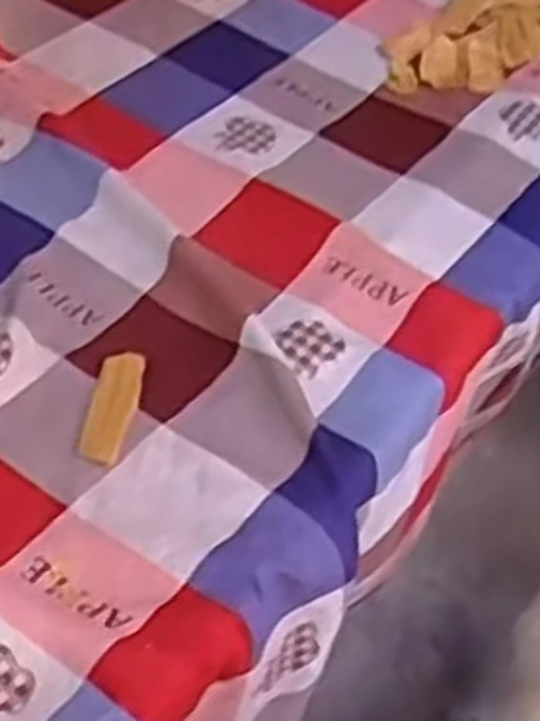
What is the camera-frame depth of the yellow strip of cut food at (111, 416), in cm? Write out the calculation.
Edge pixels: (129, 351), (95, 463)
Real span parallel to the image plane ~ 6.5 cm
Span in the image = sqrt((129 - 95)**2 + (463 - 351)**2) = 117 px
Focal length ~ 1180 px
Distance = focal length * real span / span in the image = 1180 * 6.5 / 117 = 65.6 cm
